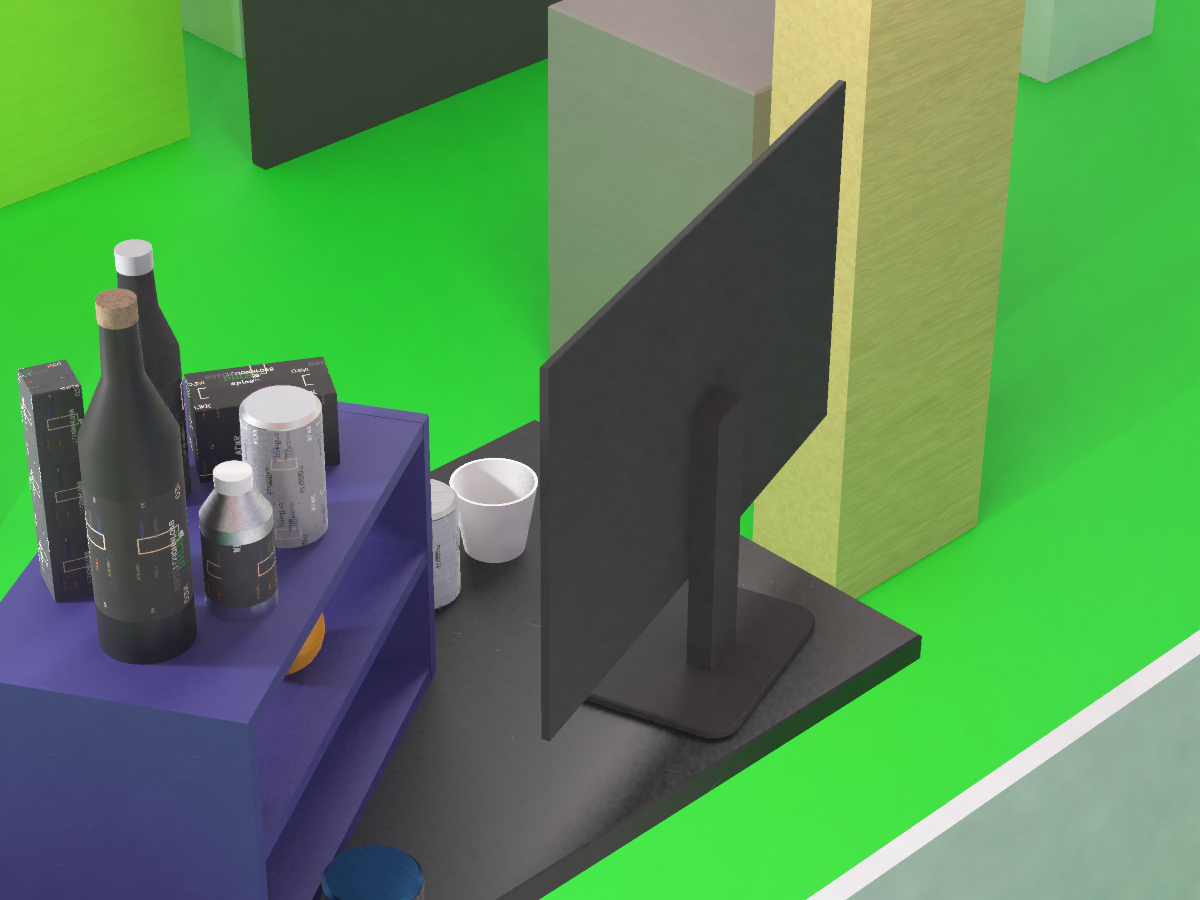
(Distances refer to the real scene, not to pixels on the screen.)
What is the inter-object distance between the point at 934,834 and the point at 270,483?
59.5cm

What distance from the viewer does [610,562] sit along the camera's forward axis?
2427 millimetres

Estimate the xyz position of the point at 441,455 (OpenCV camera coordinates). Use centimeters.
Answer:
(-24.7, 0.9, 445.5)

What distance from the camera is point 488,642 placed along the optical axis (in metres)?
2.700

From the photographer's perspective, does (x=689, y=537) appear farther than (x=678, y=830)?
No

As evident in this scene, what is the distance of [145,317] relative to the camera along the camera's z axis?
2.299 m

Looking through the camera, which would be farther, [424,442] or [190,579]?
[424,442]

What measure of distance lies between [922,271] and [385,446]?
1.601m

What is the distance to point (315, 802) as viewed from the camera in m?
2.476

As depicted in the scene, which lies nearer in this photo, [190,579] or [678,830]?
[190,579]

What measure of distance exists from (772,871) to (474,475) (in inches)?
39.77

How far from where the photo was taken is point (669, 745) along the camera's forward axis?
8.432 ft

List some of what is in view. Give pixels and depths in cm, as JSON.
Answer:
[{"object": "bottle", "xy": [134, 500], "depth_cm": 212.0}, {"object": "cup", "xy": [494, 507], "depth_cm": 276.1}]

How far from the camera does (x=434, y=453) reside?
4.460 metres

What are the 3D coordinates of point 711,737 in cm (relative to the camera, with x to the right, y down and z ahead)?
(10.0, 25.9, 257.6)

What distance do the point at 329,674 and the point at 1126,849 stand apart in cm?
68.6

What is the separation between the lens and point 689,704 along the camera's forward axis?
2.605 meters

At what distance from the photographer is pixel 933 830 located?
85.30 inches
